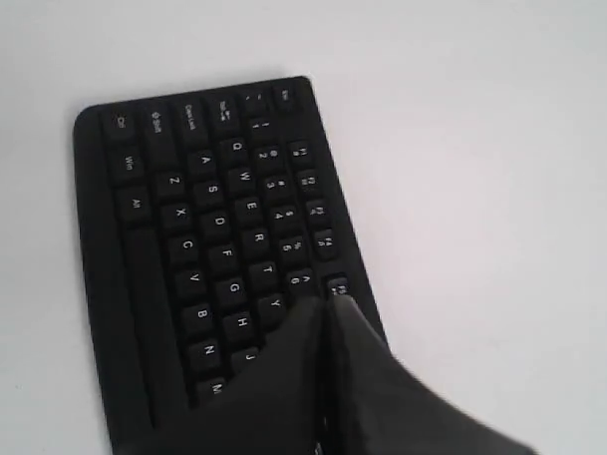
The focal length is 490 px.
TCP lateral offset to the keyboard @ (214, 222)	5.5cm left
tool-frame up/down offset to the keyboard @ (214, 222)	2.1cm down
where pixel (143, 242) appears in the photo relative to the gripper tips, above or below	above
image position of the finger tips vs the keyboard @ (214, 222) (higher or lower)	lower
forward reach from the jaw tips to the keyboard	15.0cm
